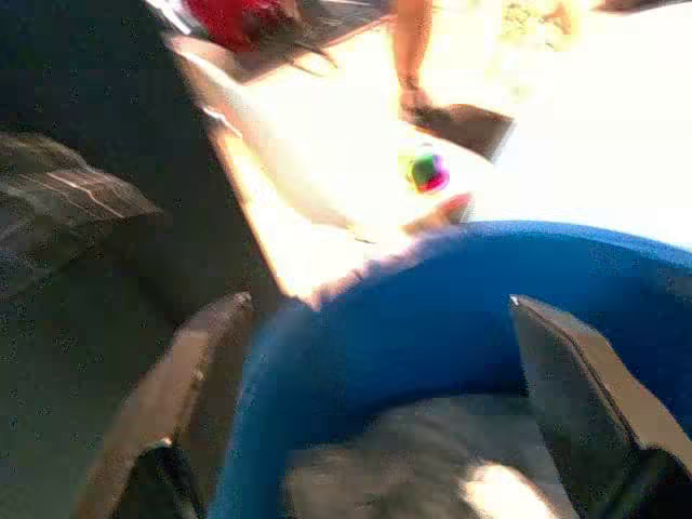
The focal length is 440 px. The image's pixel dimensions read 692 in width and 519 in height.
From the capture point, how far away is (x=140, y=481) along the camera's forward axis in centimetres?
6.3

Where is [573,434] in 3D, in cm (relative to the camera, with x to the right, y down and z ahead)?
(4.3, 3.4, 8.2)

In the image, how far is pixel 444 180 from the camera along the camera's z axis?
2.960 feet

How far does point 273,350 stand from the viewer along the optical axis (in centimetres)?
25.6

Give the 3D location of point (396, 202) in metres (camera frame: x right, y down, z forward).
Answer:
(0.104, -0.108, 0.916)

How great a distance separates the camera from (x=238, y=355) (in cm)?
9.4

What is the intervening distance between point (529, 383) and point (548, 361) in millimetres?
14

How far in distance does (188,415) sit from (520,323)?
0.257 feet

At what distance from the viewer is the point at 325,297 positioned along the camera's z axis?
0.29m

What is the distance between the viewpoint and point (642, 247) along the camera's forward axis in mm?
231

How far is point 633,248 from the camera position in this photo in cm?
23.3

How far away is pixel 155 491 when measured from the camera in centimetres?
6.5

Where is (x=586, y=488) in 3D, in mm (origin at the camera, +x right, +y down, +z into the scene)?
(43, 42, 79)

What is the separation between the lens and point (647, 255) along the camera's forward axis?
22.8 cm
